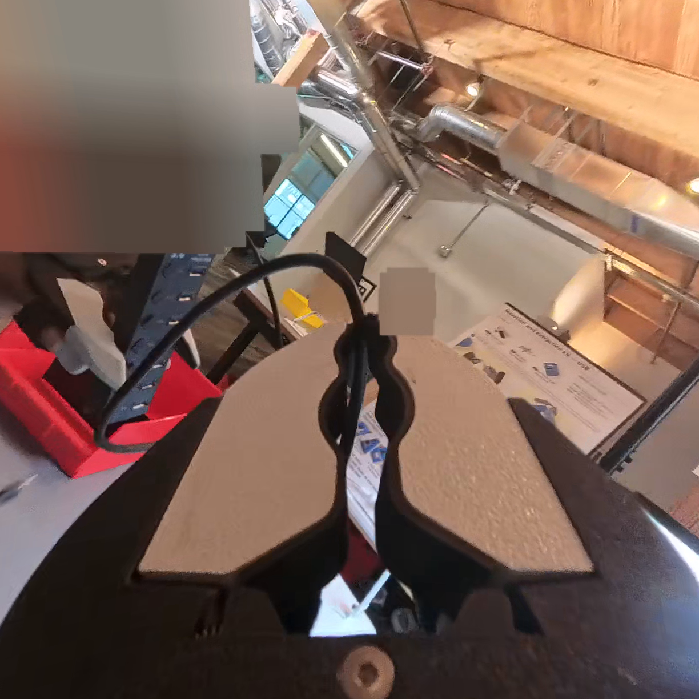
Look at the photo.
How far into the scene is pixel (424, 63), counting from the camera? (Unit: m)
approx. 3.93 m

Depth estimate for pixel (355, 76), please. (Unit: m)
approx. 4.57 m

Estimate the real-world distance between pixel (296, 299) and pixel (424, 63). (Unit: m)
approx. 2.59 m

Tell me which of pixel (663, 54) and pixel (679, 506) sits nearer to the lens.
pixel (679, 506)

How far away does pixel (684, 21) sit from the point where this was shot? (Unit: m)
approx. 2.55 m

